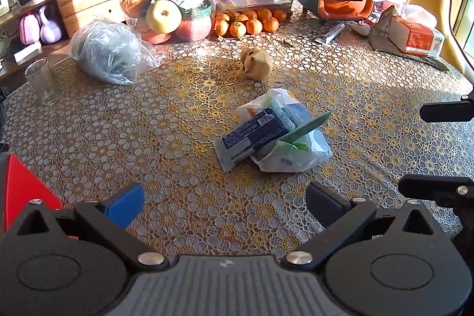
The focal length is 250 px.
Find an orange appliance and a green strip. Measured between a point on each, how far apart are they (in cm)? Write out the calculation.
Orange appliance: at (343, 0), depth ≈ 52.2 cm
Green strip: at (306, 128), depth ≈ 27.4 cm
Gap across the image ≈ 36.7 cm
Depth gap = 52.2 - 27.4 = 24.8 cm
Straight-line distance = √(gap across the image² + depth gap²) = √(36.7² + 24.8²) = 44.3 cm
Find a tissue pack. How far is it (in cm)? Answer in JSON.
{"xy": [414, 37], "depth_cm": 44.2}
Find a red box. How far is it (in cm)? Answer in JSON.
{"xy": [24, 189], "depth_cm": 19.1}
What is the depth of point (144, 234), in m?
0.25
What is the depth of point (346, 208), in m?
0.10
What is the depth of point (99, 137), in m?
0.35
